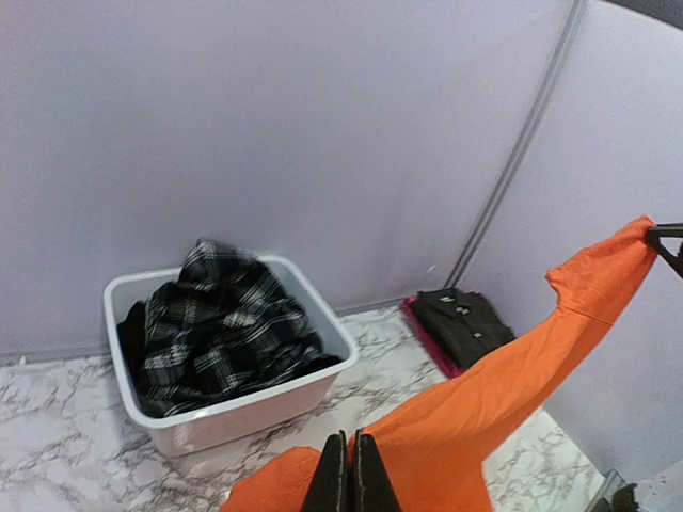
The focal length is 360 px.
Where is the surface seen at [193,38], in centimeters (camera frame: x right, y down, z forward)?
(-20.2, -29.3, 37.9)

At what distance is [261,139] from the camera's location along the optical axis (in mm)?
524

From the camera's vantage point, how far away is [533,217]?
0.837 metres

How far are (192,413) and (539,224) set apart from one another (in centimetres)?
85.2

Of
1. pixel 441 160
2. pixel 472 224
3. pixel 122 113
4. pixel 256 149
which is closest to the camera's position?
pixel 122 113

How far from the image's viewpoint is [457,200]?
85.8 cm

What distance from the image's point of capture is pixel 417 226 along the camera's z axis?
0.841m

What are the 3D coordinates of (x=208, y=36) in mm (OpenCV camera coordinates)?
(-184, -299, 387)

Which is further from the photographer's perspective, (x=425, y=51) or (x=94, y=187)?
(x=425, y=51)

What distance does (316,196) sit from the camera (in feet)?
2.112

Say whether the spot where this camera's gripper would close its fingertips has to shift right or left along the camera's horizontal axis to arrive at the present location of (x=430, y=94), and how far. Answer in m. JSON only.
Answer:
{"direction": "right", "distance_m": 0.155}

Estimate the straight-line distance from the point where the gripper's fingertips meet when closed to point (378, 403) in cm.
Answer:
62.0

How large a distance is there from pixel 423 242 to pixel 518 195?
29.1 centimetres

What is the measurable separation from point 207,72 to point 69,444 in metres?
0.595

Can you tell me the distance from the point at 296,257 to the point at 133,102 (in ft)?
1.375

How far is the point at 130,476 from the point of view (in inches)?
15.87

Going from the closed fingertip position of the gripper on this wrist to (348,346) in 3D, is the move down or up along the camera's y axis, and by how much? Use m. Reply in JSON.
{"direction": "down", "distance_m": 0.074}

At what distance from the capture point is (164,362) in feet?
1.451

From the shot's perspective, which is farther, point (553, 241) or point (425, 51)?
point (553, 241)

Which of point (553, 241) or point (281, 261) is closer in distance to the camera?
point (281, 261)

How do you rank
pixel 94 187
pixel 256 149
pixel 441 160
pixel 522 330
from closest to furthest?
pixel 94 187 → pixel 256 149 → pixel 441 160 → pixel 522 330

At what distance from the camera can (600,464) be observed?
2.167 feet

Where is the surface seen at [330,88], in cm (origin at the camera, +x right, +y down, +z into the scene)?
(-2.8, -27.7, 52.4)

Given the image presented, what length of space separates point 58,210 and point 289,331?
16.14 inches

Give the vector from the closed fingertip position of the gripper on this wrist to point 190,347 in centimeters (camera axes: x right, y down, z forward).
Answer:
(-22.9, 6.8, 38.4)

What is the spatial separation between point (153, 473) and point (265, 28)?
662 mm

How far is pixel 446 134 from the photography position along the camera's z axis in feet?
2.312
